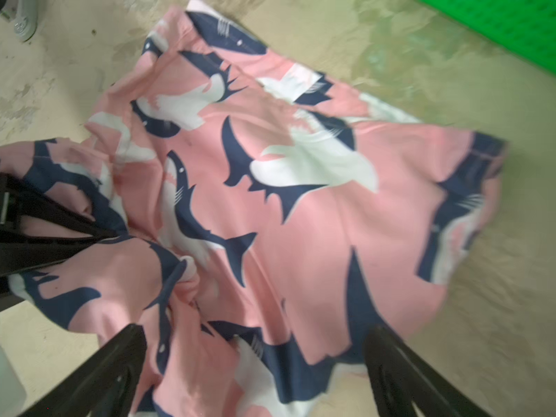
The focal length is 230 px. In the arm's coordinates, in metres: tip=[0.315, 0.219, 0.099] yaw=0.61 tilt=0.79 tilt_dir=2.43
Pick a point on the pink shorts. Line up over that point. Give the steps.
Pink shorts: at (303, 223)
Going straight down, the gripper lands at: (281, 316)
Gap right in the picture ≈ 0.019 m
Gap up in the picture ≈ 0.060 m
Picture right, in the arm's axes = (cos(yaw), sin(yaw)) = (cos(0.61), sin(0.61)) = (0.820, 0.573)
Picture up, in the arm's axes = (-sin(yaw), cos(yaw)) = (-0.573, 0.820)
Move = gap right * picture right + gap up * picture up = 0.019 * (0.820, 0.573) + 0.060 * (-0.573, 0.820) = (-0.019, 0.060) m
New position = tip + move = (0.315, 0.219) + (-0.019, 0.060) = (0.296, 0.279) m
Distance to move = sqrt((-0.019)^2 + 0.060^2) = 0.063 m
Lined up already (within 0.02 m)? 0.063 >= 0.02, so no
